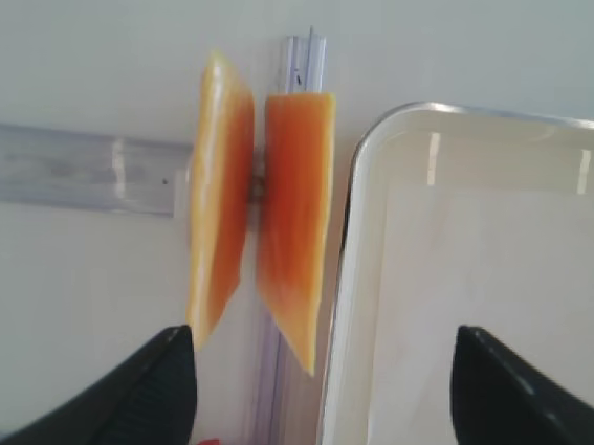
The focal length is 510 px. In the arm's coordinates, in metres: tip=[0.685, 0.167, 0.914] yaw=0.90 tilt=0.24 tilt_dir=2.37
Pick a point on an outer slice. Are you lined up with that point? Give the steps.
Outer slice: pixel (300, 119)
Spot straight below the gripper: (320, 305)
Offset right in the picture ≈ -0.006 m
Offset up in the picture ≈ 0.056 m
Picture right, in the arm's axes = (cos(yaw), sin(yaw)) = (cos(0.90), sin(0.90)) = (0.622, 0.783)
Picture up, in the arm's axes = (-sin(yaw), cos(yaw)) = (-0.783, 0.622)
Move = offset right × picture right + offset up × picture up = -0.006 × (0.622, 0.783) + 0.056 × (-0.783, 0.622) = (-0.048, 0.030) m
New position = tip + move = (0.685, 0.167) + (-0.048, 0.030) = (0.637, 0.197) m
Length of the move = √((-0.048)² + 0.030²) = 0.057 m
Lined up (within 0.02 m)? 0.057 ≥ 0.02, so no
